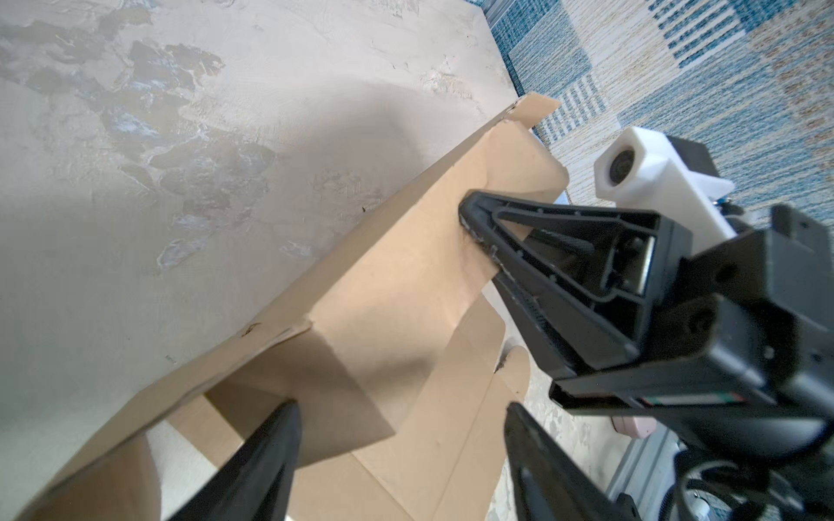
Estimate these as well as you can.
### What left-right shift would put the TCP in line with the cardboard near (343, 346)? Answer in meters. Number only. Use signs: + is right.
-0.016

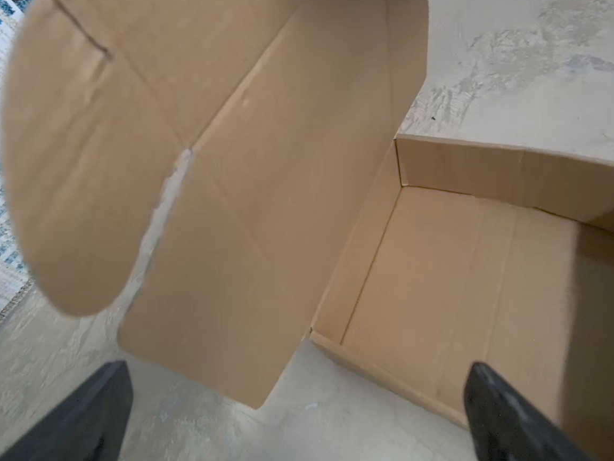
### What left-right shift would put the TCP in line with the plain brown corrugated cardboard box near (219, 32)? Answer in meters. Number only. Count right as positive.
-0.020

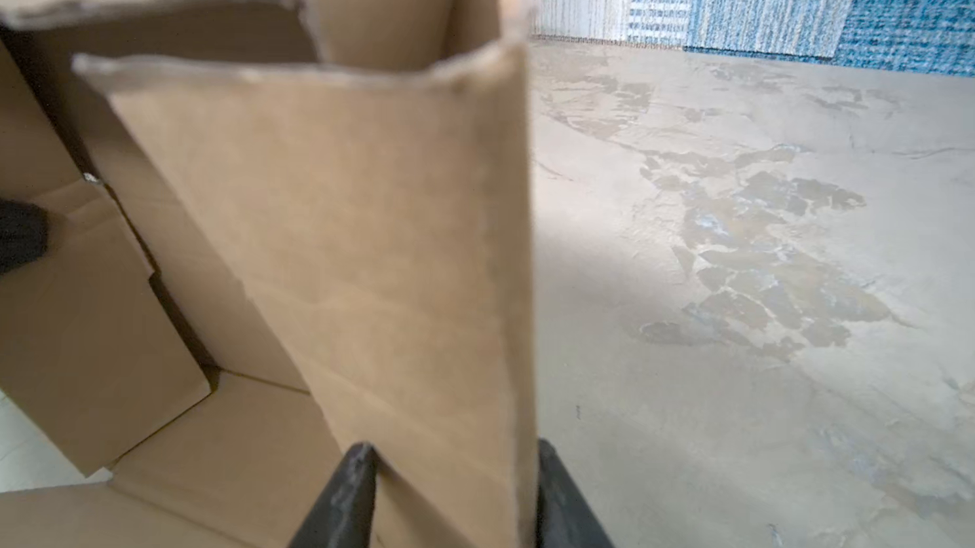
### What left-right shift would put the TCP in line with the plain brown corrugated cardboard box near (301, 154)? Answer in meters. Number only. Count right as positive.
-0.017

